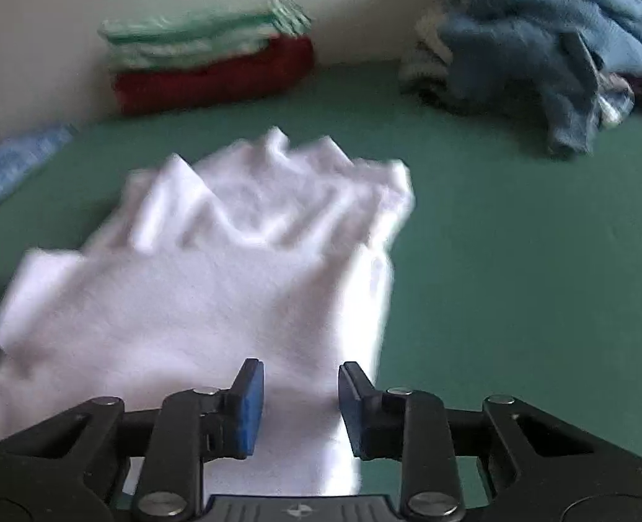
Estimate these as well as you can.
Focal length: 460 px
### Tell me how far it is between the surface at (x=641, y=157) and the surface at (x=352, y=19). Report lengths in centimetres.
43.1

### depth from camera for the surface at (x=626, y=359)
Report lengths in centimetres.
17.1

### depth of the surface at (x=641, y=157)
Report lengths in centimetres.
30.0

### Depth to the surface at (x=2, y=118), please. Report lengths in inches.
33.4

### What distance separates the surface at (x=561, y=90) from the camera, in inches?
13.2

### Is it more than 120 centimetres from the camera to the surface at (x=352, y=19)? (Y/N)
N.

